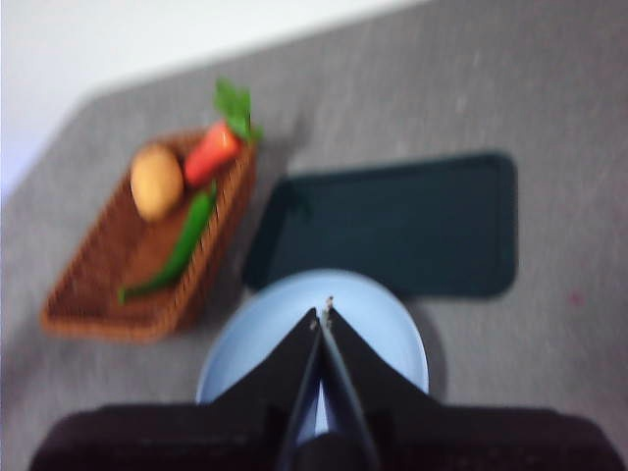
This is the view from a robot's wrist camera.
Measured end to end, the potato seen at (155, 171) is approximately 9.8 cm.
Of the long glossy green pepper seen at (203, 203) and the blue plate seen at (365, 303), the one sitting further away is the long glossy green pepper.
